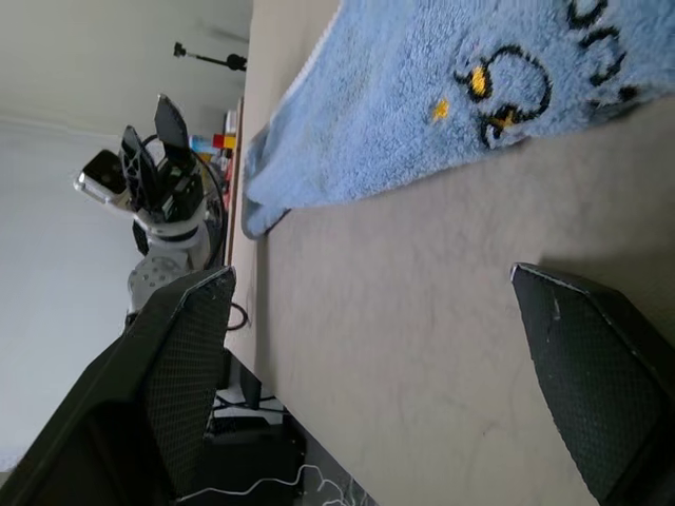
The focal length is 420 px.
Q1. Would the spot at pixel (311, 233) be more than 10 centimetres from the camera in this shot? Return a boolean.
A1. true

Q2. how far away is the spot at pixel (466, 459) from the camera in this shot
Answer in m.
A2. ~0.111 metres

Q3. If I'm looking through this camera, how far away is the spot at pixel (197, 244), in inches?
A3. ~16.7 inches

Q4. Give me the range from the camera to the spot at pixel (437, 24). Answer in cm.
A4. ~10.6 centimetres

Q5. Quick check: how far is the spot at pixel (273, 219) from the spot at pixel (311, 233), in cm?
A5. ~8.8 centimetres

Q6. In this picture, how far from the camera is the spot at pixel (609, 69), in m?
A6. ~0.072 metres

